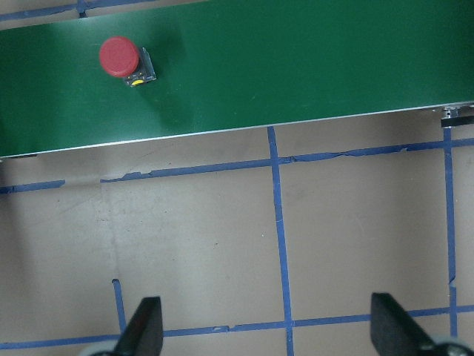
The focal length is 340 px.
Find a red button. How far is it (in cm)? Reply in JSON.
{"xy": [119, 55], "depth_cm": 35.5}
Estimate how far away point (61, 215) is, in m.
0.500
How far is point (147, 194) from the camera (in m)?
0.493
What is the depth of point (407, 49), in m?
0.391
